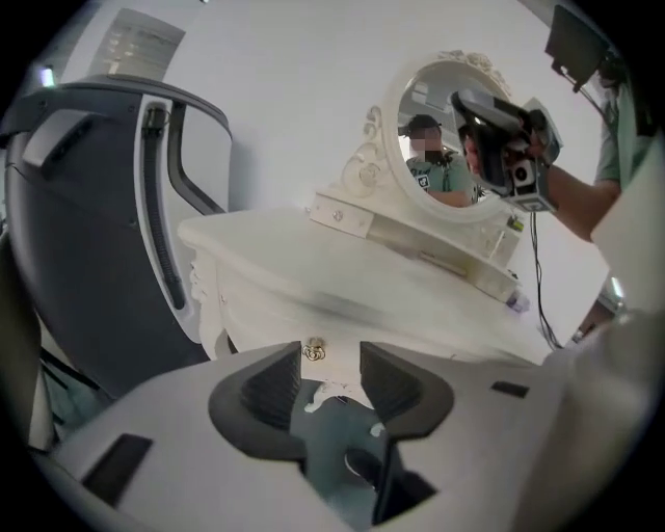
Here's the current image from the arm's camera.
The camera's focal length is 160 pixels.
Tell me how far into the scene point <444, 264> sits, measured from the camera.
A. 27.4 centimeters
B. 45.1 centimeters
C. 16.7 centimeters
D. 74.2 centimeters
B.
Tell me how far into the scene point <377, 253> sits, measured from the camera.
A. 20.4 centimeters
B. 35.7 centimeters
B.
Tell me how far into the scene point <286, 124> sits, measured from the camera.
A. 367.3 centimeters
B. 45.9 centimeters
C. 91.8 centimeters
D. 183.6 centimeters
B.
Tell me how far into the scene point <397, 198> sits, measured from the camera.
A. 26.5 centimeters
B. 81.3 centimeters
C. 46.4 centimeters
C.
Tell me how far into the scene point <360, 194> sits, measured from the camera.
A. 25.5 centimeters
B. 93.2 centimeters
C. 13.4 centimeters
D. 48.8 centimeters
D.
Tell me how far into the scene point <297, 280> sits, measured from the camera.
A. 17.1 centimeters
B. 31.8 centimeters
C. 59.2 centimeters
A.
